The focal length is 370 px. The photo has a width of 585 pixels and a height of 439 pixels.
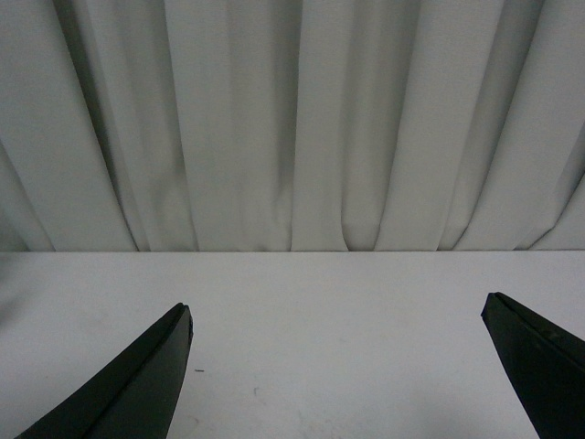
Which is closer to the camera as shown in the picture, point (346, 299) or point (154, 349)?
point (154, 349)

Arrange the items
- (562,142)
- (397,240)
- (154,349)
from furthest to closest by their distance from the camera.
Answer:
1. (397,240)
2. (562,142)
3. (154,349)

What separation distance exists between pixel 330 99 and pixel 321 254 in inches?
9.49

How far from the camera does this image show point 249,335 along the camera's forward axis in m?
0.427

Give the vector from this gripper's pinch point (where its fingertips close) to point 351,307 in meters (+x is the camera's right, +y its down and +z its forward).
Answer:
(0.067, 0.084, 0.364)

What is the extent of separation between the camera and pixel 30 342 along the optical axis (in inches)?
16.54

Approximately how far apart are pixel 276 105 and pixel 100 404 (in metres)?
0.405

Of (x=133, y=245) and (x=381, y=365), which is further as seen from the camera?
(x=133, y=245)

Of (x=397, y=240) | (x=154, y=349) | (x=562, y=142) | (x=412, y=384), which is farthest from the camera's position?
(x=397, y=240)

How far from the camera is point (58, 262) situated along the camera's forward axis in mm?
546

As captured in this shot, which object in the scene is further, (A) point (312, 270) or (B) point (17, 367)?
(A) point (312, 270)

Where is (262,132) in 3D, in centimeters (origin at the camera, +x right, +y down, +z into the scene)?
(-3.7, -11.2, 44.5)

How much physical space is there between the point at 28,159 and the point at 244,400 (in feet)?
1.323

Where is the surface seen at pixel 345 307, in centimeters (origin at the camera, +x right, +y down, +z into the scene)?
(6.7, 10.7, 46.4)

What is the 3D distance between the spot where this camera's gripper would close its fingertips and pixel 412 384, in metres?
0.324

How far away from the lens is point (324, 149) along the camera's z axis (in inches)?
17.51

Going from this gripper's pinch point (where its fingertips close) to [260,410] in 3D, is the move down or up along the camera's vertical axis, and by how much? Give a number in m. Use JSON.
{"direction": "down", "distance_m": 0.156}

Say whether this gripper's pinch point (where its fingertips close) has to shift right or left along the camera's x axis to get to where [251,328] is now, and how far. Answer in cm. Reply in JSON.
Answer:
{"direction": "left", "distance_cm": 5.7}

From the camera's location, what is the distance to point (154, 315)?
0.455 meters

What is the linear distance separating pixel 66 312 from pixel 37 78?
0.925 ft

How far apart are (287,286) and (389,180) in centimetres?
19.9

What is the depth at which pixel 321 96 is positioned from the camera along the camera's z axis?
0.405 metres

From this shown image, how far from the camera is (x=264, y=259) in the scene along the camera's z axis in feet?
1.809

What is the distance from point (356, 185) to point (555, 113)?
9.40 inches

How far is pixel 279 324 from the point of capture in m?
0.441

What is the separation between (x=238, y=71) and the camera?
404 mm

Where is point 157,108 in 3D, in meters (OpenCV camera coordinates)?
(-0.165, -0.141, 0.443)
